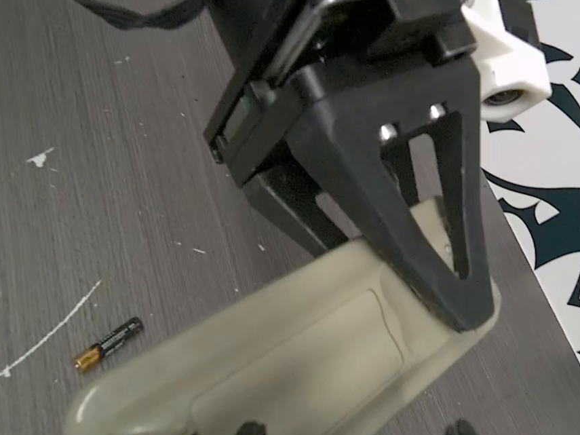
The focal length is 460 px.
Operator: The spot at pixel column 369, row 186 or the spot at pixel column 185, row 207: which one is nearer the camera?
Robot: The spot at pixel column 369, row 186
Operator: The spot at pixel column 502, row 423 or the remote control near column 301, row 370: which one is nearer the camera?
Robot: The remote control near column 301, row 370
Operator: The spot at pixel column 300, row 53 or the spot at pixel column 233, row 106: which one is nearer the camera?
Robot: The spot at pixel column 300, row 53
Operator: The spot at pixel column 35, row 361 or the spot at pixel column 349, row 265: which one is nearer the camera?
Robot: The spot at pixel column 349, row 265
Operator: distance the spot at pixel column 300, row 53 and the remote control near column 301, row 370
Robot: 7.8 cm
